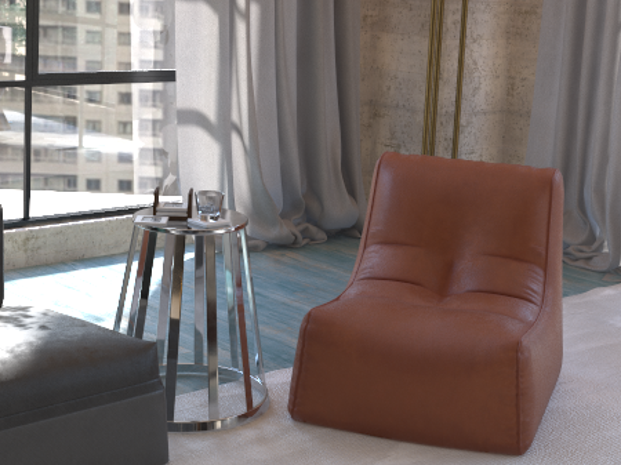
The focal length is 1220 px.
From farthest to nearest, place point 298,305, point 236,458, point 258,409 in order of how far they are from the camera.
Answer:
point 298,305, point 258,409, point 236,458

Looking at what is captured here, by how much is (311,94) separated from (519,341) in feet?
9.00

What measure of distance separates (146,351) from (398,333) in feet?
2.56

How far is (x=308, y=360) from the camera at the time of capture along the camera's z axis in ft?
12.5

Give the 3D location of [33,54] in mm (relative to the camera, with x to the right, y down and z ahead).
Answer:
(-1212, -784, 5416)

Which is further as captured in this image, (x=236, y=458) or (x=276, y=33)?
(x=276, y=33)

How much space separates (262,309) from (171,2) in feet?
5.53

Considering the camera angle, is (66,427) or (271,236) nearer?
(66,427)

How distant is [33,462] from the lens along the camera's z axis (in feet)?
10.6

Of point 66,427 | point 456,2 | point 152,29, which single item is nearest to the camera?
point 66,427

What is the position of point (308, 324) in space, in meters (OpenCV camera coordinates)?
(0.00, 0.28, 3.81)

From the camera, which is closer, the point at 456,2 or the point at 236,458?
the point at 236,458

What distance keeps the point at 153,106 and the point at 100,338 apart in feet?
8.61

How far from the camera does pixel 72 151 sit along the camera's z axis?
5.66 meters

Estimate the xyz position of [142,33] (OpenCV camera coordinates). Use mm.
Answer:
(-788, -936, 5770)

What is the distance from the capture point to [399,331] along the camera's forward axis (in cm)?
376

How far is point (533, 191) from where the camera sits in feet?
13.6

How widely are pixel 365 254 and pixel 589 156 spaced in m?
2.21

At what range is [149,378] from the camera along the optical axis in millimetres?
3443

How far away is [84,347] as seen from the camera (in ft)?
11.1

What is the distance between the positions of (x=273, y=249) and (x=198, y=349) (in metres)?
1.86

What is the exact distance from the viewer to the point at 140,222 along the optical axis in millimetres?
3731

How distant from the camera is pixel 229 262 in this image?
4076 millimetres
